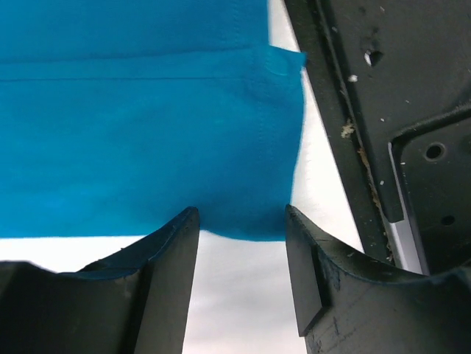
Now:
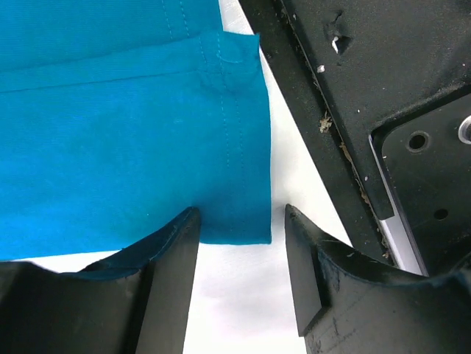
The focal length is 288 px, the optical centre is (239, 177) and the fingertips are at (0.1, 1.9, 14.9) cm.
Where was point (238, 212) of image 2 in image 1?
[257, 210]
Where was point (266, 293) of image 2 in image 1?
[270, 288]
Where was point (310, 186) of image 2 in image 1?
[329, 187]
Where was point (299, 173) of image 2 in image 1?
[321, 175]
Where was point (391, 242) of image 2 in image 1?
[398, 244]
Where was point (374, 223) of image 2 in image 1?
[382, 227]
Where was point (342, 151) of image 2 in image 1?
[360, 156]
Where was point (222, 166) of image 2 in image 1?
[251, 166]
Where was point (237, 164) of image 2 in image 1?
[265, 165]
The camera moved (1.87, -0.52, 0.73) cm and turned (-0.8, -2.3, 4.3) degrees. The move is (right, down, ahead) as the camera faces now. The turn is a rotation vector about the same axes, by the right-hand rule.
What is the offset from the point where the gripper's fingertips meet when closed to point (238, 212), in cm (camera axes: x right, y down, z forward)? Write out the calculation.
In image 1: (257, 210)
Lens distortion: small
Corrected for the turn = (257, 210) rotated by (0.8, 2.3, -4.3) degrees = (271, 204)
Shift in x = 271 − 238 = 33 px
Pixels from centre = 271 − 239 = 32 px
Depth = (focal length × move right − pixels from centre × move ahead) ÷ shift = (288 × 1.87 − 32 × 0.73) ÷ 33 = (538.56 − 23.36) ÷ 33 = 515.2 ÷ 33 = 15.6 cm
Right of the camera = (x − centre x) × depth ÷ focal length = (238 − 239) × 15.6 ÷ 288 = -0.1 cm
Down from the camera = (y − centre y) × depth ÷ focal length = (212 − 177) × 15.6 ÷ 288 = 1.9 cm
From the fingertips = (right, down, depth) − fingertips = (-0.1, 1.9, 15.6) − (0.1, 1.9, 14.9) = (-0.2, 0.0, 0.7) cm
Would closing now pinch that exact spot? yes
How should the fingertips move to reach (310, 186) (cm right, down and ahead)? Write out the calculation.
In image 1: (329, 187)
Lens distortion: small
Corrected for the turn = (329, 187) rotated by (0.8, 2.3, -4.3) degrees = (342, 176)
Shift in x = 342 − 310 = 32 px
Pixels from centre = 342 − 239 = 103 px
Depth = (focal length × move right − pixels from centre × move ahead) ÷ shift = (288 × 1.87 − 103 × 0.73) ÷ 32 = (538.56 − 75.19) ÷ 32 = 463.37 ÷ 32 = 14.5 cm
Right of the camera = (x − centre x) × depth ÷ focal length = (310 − 239) × 14.5 ÷ 288 = 3.6 cm
Down from the camera = (y − centre y) × depth ÷ focal length = (186 − 177) × 14.5 ÷ 288 = 0.5 cm
From the fingertips = (right, down, depth) − fingertips = (3.6, 0.5, 14.5) − (0.1, 1.9, 14.9) = (3.5, -1.4, -0.4) cm
Would closing now pinch that exact spot? maybe
